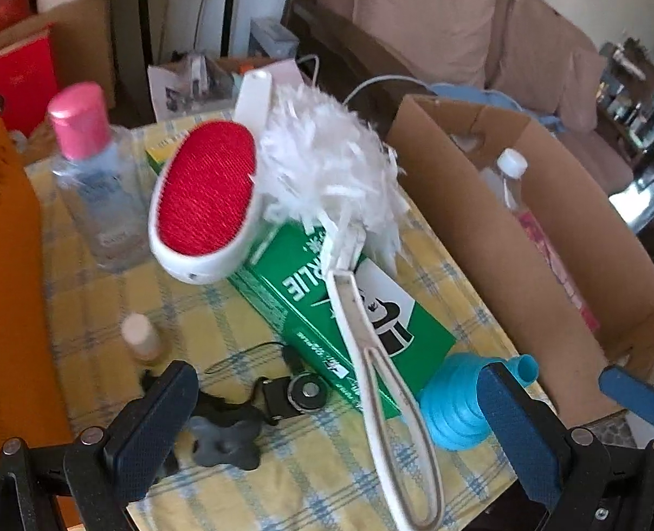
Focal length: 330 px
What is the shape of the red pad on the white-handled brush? It is oval.
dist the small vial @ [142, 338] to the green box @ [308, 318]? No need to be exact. Roughly 94 mm.
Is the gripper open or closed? It is open.
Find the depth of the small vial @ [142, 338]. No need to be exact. Roughly 162 mm.
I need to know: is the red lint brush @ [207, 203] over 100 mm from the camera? Yes.
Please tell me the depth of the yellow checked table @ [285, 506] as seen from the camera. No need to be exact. Roughly 153 mm.
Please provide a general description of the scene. A cluttered table with a checked cloth holds a variety of household items, including a lint brush with a red pad, a white duster, a green box and a bottle with a pink cap. An open cardboard box stands to the right, and a brown sofa with cushions is visible in the background.
